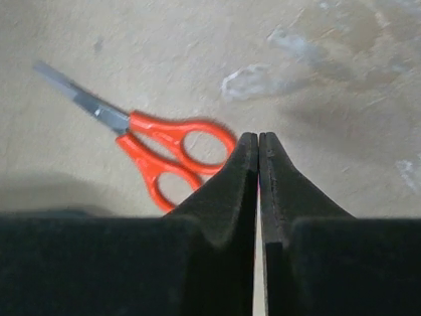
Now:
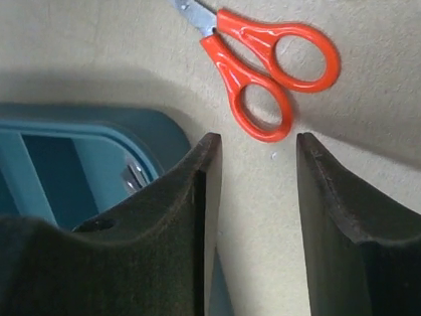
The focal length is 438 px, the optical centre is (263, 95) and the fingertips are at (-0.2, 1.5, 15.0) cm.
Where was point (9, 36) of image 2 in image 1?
out of view
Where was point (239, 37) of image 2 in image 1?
[151, 135]
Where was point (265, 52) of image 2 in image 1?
[176, 146]
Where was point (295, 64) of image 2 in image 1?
[203, 154]
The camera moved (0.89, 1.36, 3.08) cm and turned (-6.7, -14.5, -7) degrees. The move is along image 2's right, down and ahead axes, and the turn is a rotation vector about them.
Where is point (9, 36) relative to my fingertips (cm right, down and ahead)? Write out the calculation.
In image 1: out of view, so can't triangulate
Estimated depth: about 21.2 cm
Right of the camera = (x - centre x) * depth / focal length = (9 - 263) * 21.2 / 438 = -12.3 cm
Down from the camera = (y - centre y) * depth / focal length = (36 - 95) * 21.2 / 438 = -2.9 cm
From the fingertips = (right, down, depth) - fingertips = (-12.3, -2.9, 21.2) - (-0.2, 1.5, 15.0) = (-12.1, -4.4, 6.2) cm
Between the fingers? no
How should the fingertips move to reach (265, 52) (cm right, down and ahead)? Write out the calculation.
In image 1: (176, 146)
Lens distortion: small
With the camera's turn undone = (176, 146) rotated by (6.7, 14.5, 7) degrees = (286, 90)
Shift in y = 90 - 52 = 38 px
Pixels from centre = 90 - 95 = -5 px
Depth = (focal length * move down - pixels from centre * move ahead) / shift = (438 * 1.36 - (-5) * 3.08) / 38 = (595.68 - (-15.4)) / 38 = 611.08 / 38 = 16.1 cm
Right of the camera = (x - centre x) * depth / focal length = (265 - 263) * 16.1 / 438 = 0.1 cm
Down from the camera = (y - centre y) * depth / focal length = (52 - 95) * 16.1 / 438 = -1.6 cm
From the fingertips = (right, down, depth) - fingertips = (0.1, -1.6, 16.1) - (-0.2, 1.5, 15.0) = (0.3, -3.1, 1.1) cm
Between the fingers? no
